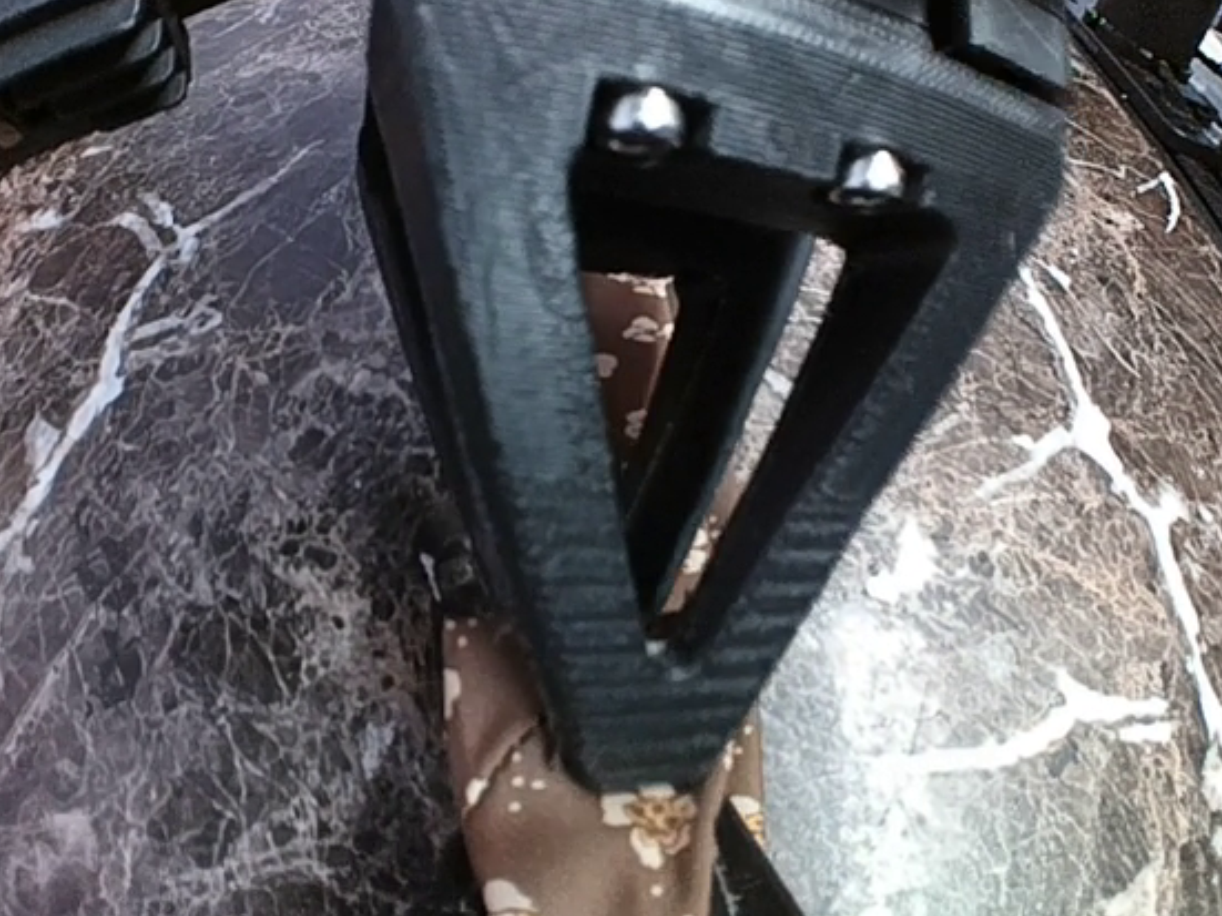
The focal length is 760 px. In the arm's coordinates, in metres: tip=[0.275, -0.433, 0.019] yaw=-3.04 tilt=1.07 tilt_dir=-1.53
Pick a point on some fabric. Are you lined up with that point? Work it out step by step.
Fabric: at (575, 863)
Where the gripper would land if it went straight down: (602, 815)
Error right in the image: about -0.007 m
Error up in the image: about -0.008 m
Image right, in the arm's axes = (cos(yaw), sin(yaw)) = (cos(-3.04), sin(-3.04)) = (-0.995, -0.101)
Image up, in the arm's axes = (-sin(yaw), cos(yaw)) = (0.101, -0.995)
Move = error right * image right + error up * image up = -0.007 * (-0.995, -0.101) + (-0.008) * (0.101, -0.995) = (0.006, 0.009) m
New position = tip + move = (0.275, -0.433) + (0.006, 0.009) = (0.281, -0.424) m
Distance to move = sqrt(0.006^2 + 0.009^2) = 0.011 m
Lined up (within 0.02 m)? 0.011 < 0.02, so yes
